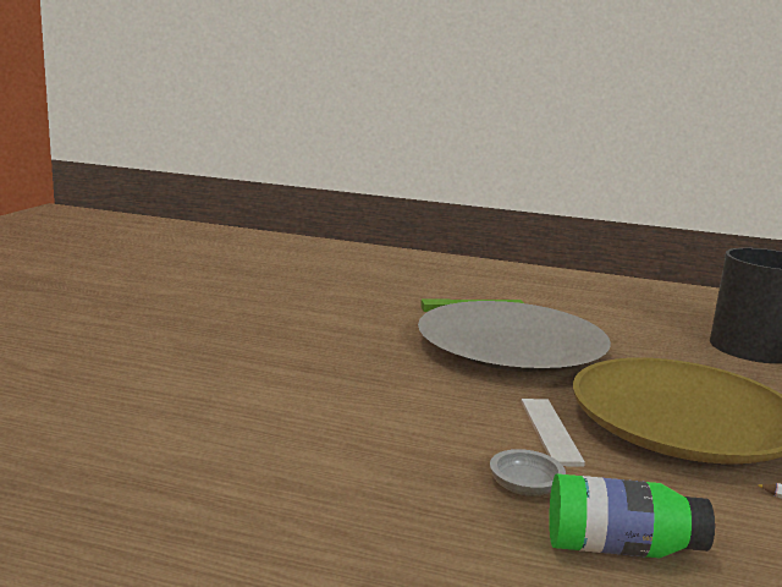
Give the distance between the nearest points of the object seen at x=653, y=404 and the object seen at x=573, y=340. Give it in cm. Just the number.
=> 1.0
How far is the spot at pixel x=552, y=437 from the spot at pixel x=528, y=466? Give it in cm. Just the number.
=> 5.2
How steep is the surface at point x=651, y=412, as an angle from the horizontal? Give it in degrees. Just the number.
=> 0
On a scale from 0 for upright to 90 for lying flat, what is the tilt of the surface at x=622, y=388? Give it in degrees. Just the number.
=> 68
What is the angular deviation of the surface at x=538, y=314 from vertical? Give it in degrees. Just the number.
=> 69
